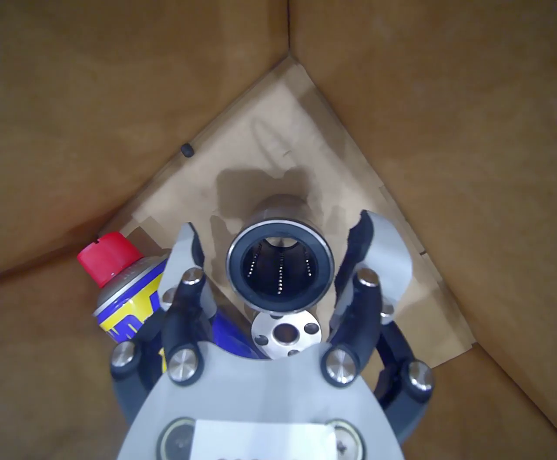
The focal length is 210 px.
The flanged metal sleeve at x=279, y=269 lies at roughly 5.1 inches from the camera.
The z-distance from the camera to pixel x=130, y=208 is 6.7 inches.
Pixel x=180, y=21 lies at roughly 2.5 inches from the camera.
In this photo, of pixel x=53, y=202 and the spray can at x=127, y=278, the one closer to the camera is pixel x=53, y=202.
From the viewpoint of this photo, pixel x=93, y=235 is 6.9 inches away.
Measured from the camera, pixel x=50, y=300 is 5.1 inches away.
